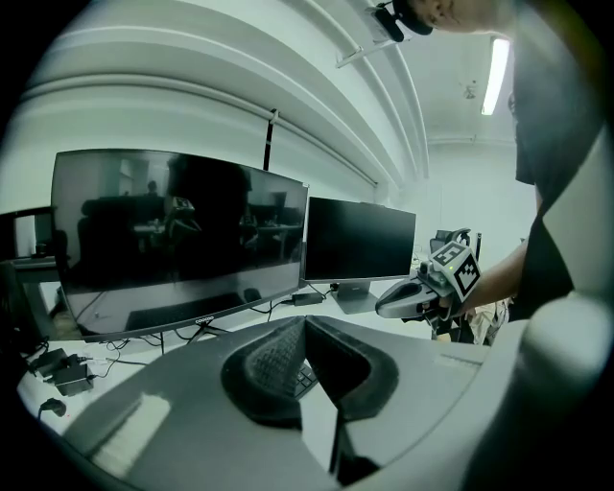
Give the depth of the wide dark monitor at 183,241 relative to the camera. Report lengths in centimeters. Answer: 23.5 centimeters.
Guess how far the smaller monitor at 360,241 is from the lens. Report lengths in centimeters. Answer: 55.8 centimeters.
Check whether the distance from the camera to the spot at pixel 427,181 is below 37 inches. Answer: No.
